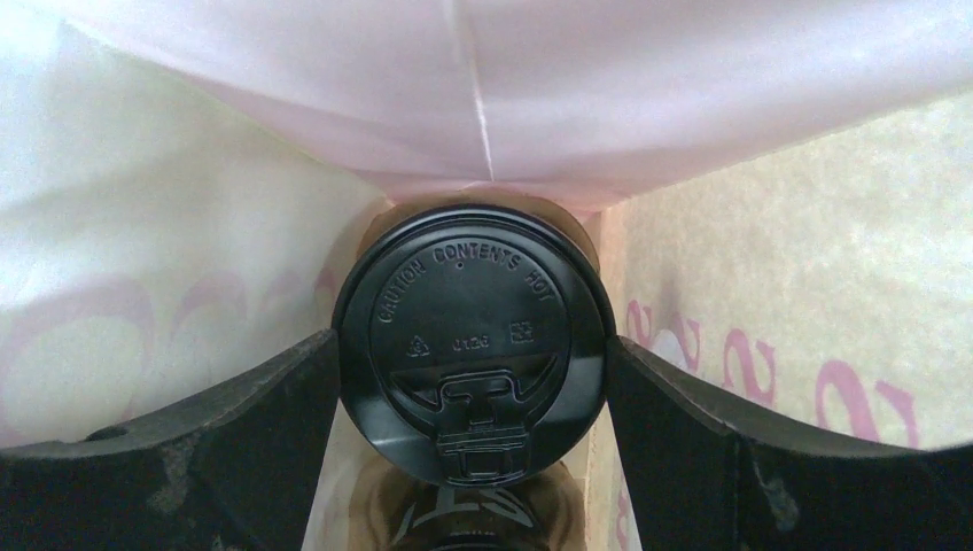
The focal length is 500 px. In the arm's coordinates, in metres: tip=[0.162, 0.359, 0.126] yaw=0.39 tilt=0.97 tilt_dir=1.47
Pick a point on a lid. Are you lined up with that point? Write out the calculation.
Lid: at (474, 321)
Spot straight below the gripper: (470, 341)
Gap right in the picture ~ -0.005 m
Gap up in the picture ~ 0.007 m
Picture right, in the arm's axes = (cos(yaw), sin(yaw)) = (cos(0.39), sin(0.39)) = (0.925, 0.380)
Picture up, in the arm's axes = (-sin(yaw), cos(yaw)) = (-0.380, 0.925)
Move = gap right * picture right + gap up * picture up = -0.005 * (0.925, 0.380) + 0.007 * (-0.380, 0.925) = (-0.007, 0.005) m
Goal = tip + move = (0.162, 0.359) + (-0.007, 0.005) = (0.155, 0.364) m
Distance to move = sqrt((-0.007)**2 + 0.005**2) = 0.009 m
Lined up (within 0.02 m)? 0.009 < 0.02, so yes
